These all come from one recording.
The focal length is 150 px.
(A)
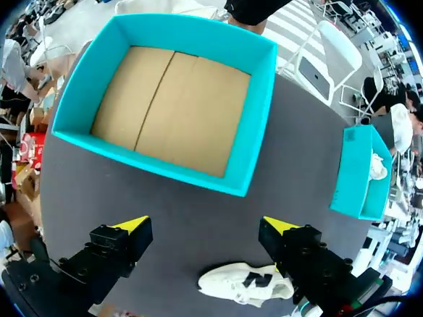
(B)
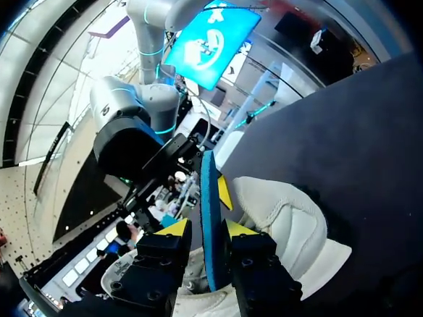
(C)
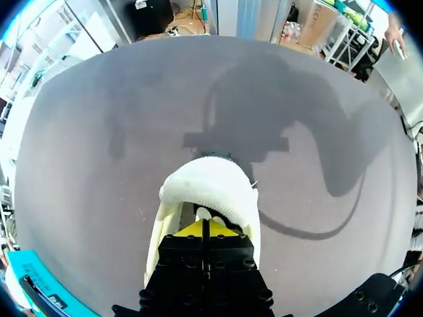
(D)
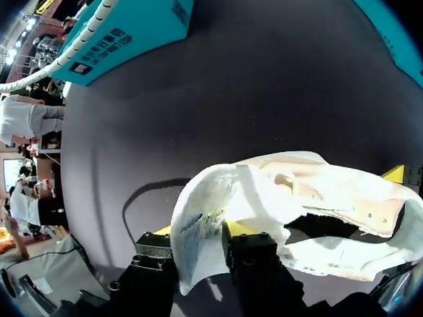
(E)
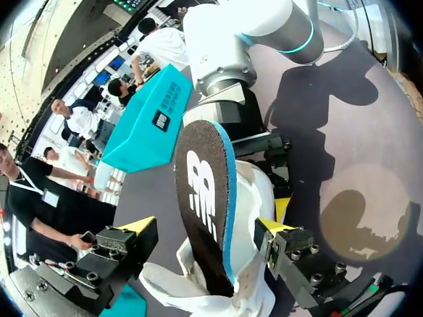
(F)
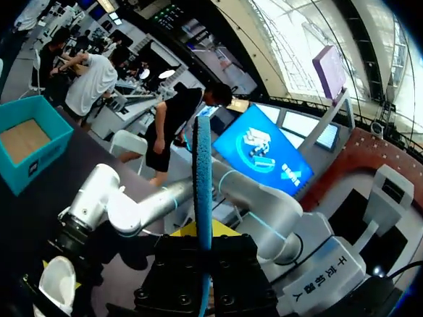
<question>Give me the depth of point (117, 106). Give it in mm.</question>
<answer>2001</answer>
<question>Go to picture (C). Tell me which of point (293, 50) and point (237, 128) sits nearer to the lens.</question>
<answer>point (237, 128)</answer>
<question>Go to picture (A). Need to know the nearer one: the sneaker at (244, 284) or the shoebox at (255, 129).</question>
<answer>shoebox</answer>
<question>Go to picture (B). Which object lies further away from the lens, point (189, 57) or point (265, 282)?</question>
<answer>point (189, 57)</answer>
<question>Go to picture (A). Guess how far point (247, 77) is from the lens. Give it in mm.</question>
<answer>352</answer>
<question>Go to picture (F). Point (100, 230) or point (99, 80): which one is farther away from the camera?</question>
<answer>point (99, 80)</answer>
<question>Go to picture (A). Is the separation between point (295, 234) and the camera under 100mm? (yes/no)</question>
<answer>yes</answer>
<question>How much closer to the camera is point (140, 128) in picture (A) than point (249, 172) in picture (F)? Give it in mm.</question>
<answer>1251</answer>
